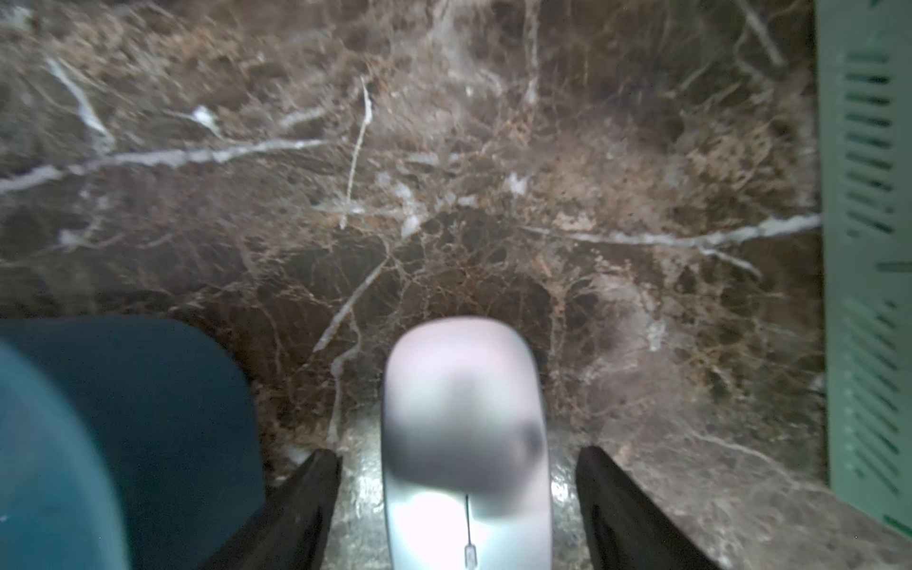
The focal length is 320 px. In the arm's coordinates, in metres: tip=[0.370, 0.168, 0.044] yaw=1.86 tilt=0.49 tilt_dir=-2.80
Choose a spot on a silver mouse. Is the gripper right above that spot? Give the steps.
Silver mouse: pixel (466, 444)
Spot straight below the gripper: (455, 454)
Gap right in the image ≈ 0.003 m
Gap up in the image ≈ 0.003 m
Image right, in the arm's axes = (cos(yaw), sin(yaw)) = (cos(1.86), sin(1.86)) = (-0.285, 0.958)
Image up, in the arm's axes = (-sin(yaw), cos(yaw)) = (-0.958, -0.285)
Move = gap right × image right + gap up × image up = 0.003 × (-0.285, 0.958) + 0.003 × (-0.958, -0.285) = (-0.004, 0.002) m
Target = tip + move = (0.370, 0.168) + (-0.004, 0.002) = (0.366, 0.170) m
Length of the move = √((-0.004)² + 0.002²) = 0.004 m
Lined up (within 0.02 m)? 0.004 < 0.02, so yes
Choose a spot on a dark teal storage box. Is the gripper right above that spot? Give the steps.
Dark teal storage box: pixel (124, 419)
Spot straight below the gripper: (455, 454)
Gap right in the image ≈ -0.074 m
Gap up in the image ≈ 0.022 m
Image right, in the arm's axes = (cos(yaw), sin(yaw)) = (cos(1.86), sin(1.86)) = (-0.285, 0.958)
Image up, in the arm's axes = (-sin(yaw), cos(yaw)) = (-0.958, -0.285)
Move = gap right × image right + gap up × image up = -0.074 × (-0.285, 0.958) + 0.022 × (-0.958, -0.285) = (0.000, -0.077) m
Target = tip + move = (0.370, 0.168) + (0.000, -0.077) = (0.370, 0.091) m
Length of the move = √(0.000² + (-0.077)²) = 0.077 m
Lined up (within 0.02 m)? 0.077 ≥ 0.02, so no
